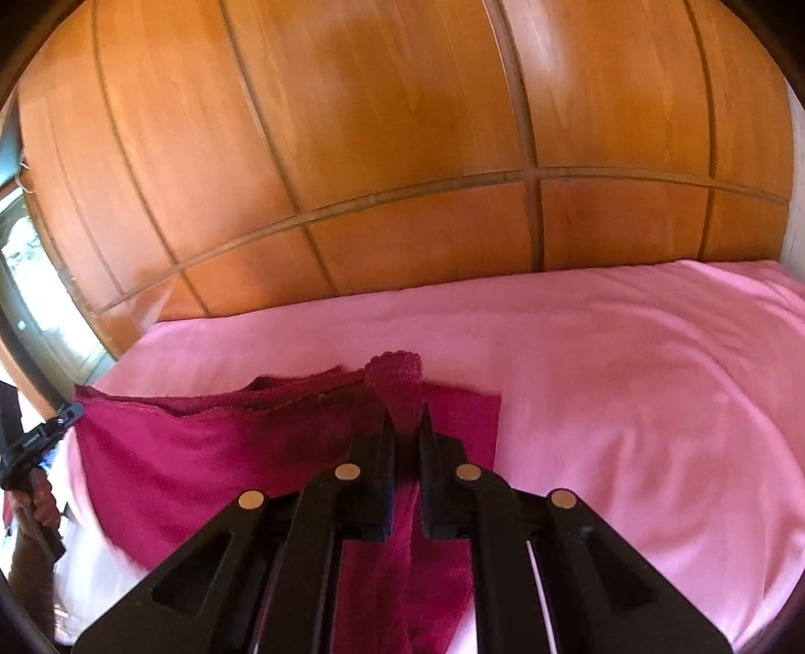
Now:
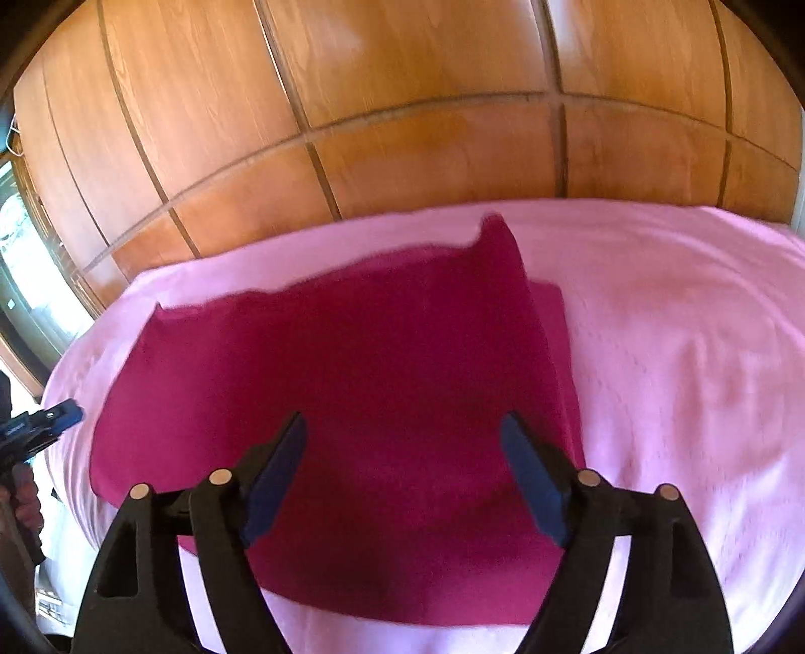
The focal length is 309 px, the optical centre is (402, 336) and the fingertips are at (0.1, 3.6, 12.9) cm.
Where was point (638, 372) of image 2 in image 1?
[557, 469]
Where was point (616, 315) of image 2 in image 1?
[551, 415]
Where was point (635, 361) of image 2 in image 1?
[557, 460]
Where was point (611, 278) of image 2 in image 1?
[560, 371]
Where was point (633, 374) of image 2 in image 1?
[552, 472]
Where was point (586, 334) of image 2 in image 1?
[517, 436]
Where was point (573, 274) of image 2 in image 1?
[523, 369]
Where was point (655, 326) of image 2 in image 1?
[587, 423]
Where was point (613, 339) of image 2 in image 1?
[541, 439]
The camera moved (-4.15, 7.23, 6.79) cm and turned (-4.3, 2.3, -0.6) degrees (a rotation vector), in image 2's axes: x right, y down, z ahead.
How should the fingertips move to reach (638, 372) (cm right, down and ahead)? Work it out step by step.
Match in image 1: (557, 469)
Lens distortion: too large to triangulate
Estimated depth ~ 17.2 cm
Right of the camera ~ 16.9 cm
Down from the camera ~ 2.5 cm
From the fingertips = (right, down, depth) - fingertips = (16.9, 2.5, 17.2) - (0.1, 3.6, 12.9) = (16.8, -1.1, 4.3) cm
Would closing now pinch that exact spot? no
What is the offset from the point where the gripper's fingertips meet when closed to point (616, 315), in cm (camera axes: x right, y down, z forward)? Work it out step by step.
Match in image 1: (551, 415)
Lens distortion: too large to triangulate
Estimated depth ~ 21.0 cm
Right of the camera ~ 17.7 cm
Down from the camera ~ -1.8 cm
From the fingertips = (right, down, depth) - fingertips = (17.7, -1.8, 21.0) - (0.1, 3.6, 12.9) = (17.6, -5.4, 8.1) cm
Would closing now pinch that exact spot? no
